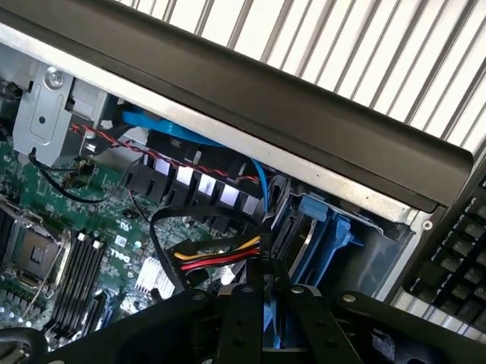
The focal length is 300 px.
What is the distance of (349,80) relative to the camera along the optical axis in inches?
12.20

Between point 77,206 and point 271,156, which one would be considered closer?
point 271,156

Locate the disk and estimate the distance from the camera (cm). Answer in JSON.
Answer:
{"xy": [308, 238], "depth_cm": 18.7}

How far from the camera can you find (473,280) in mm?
280

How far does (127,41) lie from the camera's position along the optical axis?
16.3cm

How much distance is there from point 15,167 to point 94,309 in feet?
0.658

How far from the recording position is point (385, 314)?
93mm

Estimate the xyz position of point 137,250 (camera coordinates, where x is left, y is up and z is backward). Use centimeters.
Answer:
(12.3, -7.7, -35.0)

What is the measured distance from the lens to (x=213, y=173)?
0.762 feet

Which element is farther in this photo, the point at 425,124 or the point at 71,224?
the point at 71,224

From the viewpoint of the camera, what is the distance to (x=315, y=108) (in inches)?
6.06

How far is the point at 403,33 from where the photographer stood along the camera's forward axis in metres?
0.298

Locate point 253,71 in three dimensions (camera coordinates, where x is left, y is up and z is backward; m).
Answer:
(-0.006, 0.061, -0.158)

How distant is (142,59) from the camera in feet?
0.534

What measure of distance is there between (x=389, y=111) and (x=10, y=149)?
43.9cm

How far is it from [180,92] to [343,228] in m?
0.129

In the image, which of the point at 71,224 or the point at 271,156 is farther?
the point at 71,224

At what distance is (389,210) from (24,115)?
296 mm
